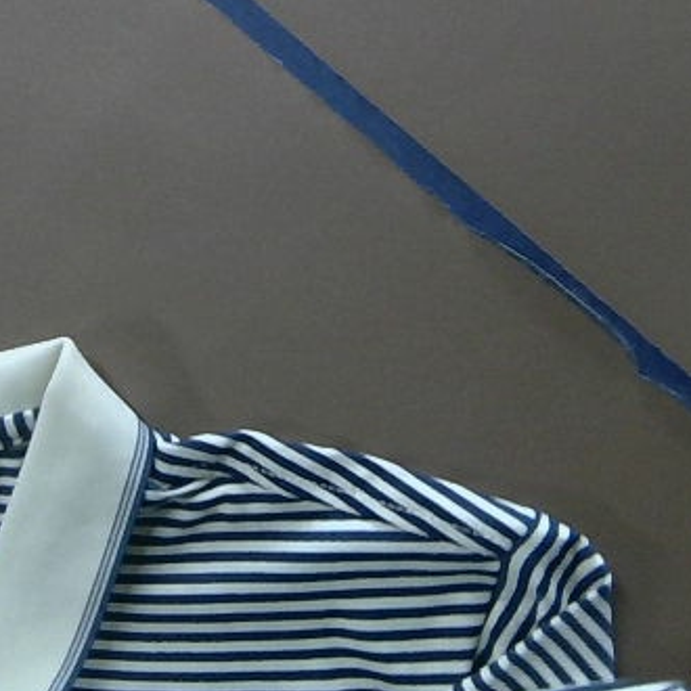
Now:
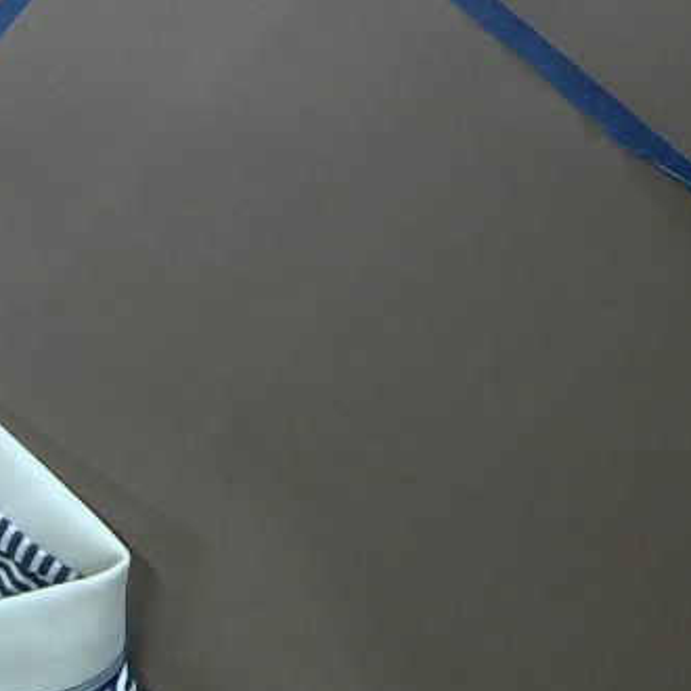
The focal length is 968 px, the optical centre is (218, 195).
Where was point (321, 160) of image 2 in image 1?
[170, 241]
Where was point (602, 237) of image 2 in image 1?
[449, 318]
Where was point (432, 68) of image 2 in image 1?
[279, 146]
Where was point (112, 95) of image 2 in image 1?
out of view
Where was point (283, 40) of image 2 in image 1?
[130, 118]
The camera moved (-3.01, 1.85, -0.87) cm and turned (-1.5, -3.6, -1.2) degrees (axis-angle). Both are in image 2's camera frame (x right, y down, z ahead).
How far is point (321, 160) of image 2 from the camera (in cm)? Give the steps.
Match in image 1: (170, 241)
Lens distortion: small
Without the rotation = (170, 241) rotated by (1.5, 3.6, 1.2) degrees = (230, 215)
Disparity in x = 230 − 321 = -91 px
Pixels from centre = 230 − 218 = 12 px
Depth = (focal length × move right − pixels from centre × move ahead) ÷ disparity = (968 × (-3.01) − 12 × (-0.87)) ÷ (-91) = (-2913.68 − (-10.44)) ÷ (-91) = -2903.24 ÷ (-91) = 31.9 cm
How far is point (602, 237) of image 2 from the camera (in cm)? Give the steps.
Match in image 1: (449, 318)
Lens distortion: small
Without the rotation = (449, 318) rotated by (1.5, 3.6, 1.2) degrees = (511, 300)
Disparity in x = 511 − 602 = -91 px
Pixels from centre = 511 − 218 = 293 px
Depth = (focal length × move right − pixels from centre × move ahead) ÷ disparity = (968 × (-3.01) − 293 × (-0.87)) ÷ (-91) = (-2913.68 − (-254.91)) ÷ (-91) = -2658.77 ÷ (-91) = 29.2 cm
